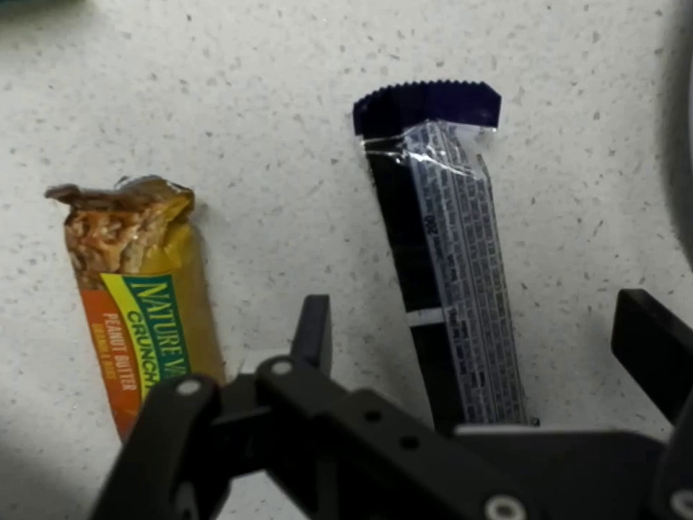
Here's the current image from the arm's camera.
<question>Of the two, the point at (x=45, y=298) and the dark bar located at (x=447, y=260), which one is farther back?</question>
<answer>Looks like the point at (x=45, y=298).</answer>
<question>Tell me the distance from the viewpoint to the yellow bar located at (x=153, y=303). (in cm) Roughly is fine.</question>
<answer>About 19 centimeters.</answer>
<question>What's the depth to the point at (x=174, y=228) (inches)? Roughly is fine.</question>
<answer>7 inches or so.</answer>
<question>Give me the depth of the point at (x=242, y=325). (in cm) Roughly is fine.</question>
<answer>Roughly 22 centimeters.</answer>
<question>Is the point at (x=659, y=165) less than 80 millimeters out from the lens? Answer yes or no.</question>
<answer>No.</answer>
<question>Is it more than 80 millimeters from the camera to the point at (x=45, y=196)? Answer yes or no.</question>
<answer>Yes.</answer>
